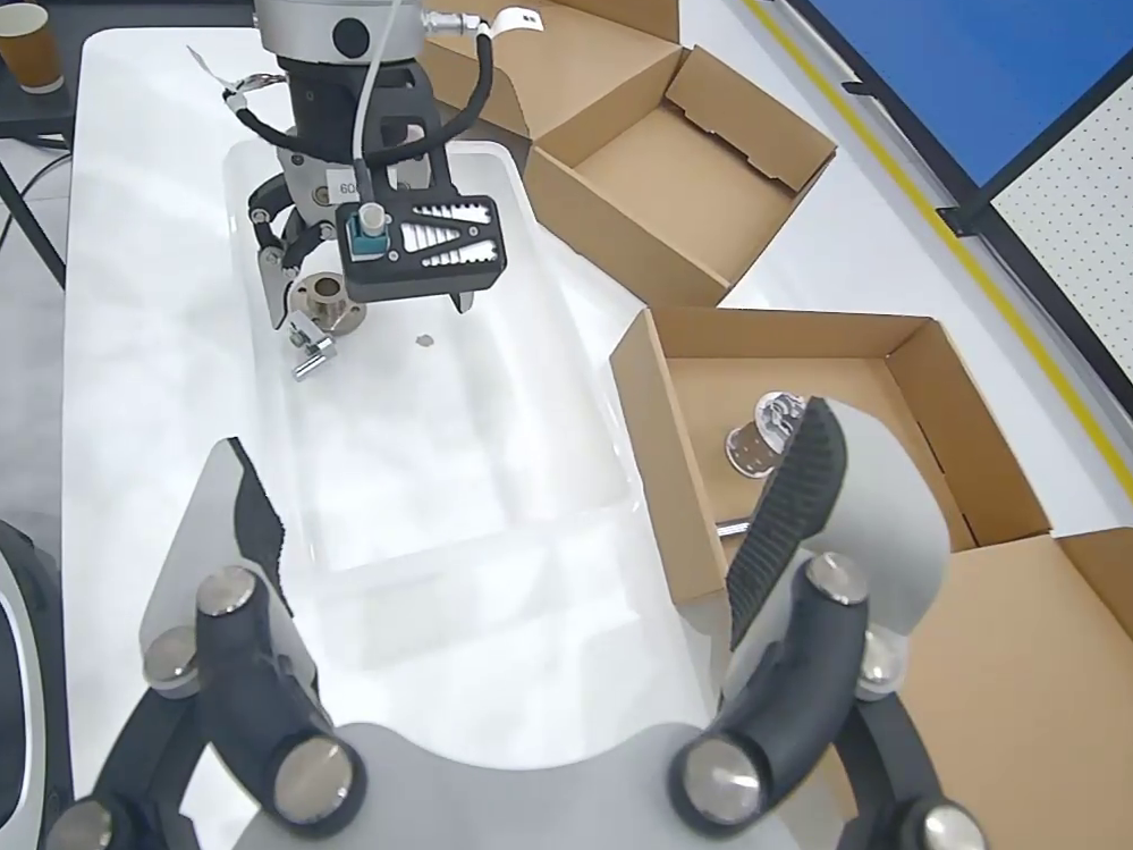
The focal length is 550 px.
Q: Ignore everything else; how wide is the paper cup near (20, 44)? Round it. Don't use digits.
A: seven centimetres
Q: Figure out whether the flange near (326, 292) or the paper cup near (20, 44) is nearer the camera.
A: the flange
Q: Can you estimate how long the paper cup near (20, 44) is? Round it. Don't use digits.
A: twelve centimetres
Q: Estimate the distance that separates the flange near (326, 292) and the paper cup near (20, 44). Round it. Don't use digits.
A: sixty-nine centimetres
